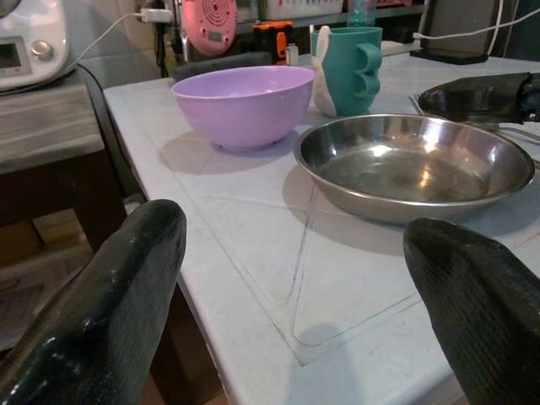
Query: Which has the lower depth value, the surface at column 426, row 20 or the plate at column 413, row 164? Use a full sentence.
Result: Depth-wise, of the surface at column 426, row 20 and the plate at column 413, row 164, the nearer is the plate at column 413, row 164.
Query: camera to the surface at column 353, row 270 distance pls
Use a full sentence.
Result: The surface at column 353, row 270 appears at a camera distance of 0.190 m.
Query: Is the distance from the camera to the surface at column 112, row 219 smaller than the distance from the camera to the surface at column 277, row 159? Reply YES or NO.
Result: NO
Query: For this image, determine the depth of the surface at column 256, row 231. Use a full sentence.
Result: From the viewpoint of this photo, the surface at column 256, row 231 is 0.228 m away.
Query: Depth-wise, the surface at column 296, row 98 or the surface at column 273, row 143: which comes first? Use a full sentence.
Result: Of the surface at column 296, row 98 and the surface at column 273, row 143, the lower depth value goes to the surface at column 296, row 98.
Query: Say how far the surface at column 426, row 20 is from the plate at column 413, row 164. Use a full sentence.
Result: In the real scene, the surface at column 426, row 20 and the plate at column 413, row 164 are separated by 0.978 m, point to point.
